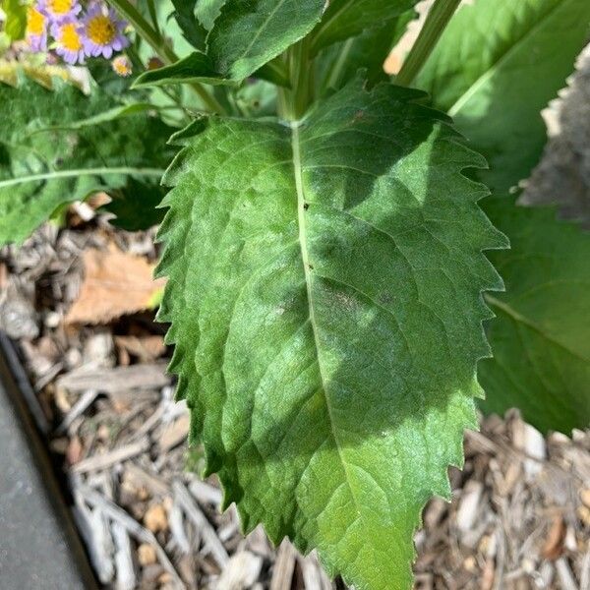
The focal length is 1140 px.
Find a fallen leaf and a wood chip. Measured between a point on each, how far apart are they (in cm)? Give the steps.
Fallen leaf: at (114, 287), depth ~ 53.1 cm
Wood chip: at (115, 379), depth ~ 52.2 cm
Difference across the image ~ 4.2 cm
Depth difference = 53.1 - 52.2 = 0.9 cm
Total distance = sqrt(difference across the image**2 + depth difference**2) = sqrt(4.2**2 + 0.9**2) = 4.3 cm
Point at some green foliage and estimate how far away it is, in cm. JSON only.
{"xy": [328, 319], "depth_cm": 35.0}
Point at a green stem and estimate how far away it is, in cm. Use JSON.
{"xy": [298, 83], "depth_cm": 40.7}
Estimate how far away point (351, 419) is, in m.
0.347
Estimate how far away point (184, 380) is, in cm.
34.9
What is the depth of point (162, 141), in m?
0.429
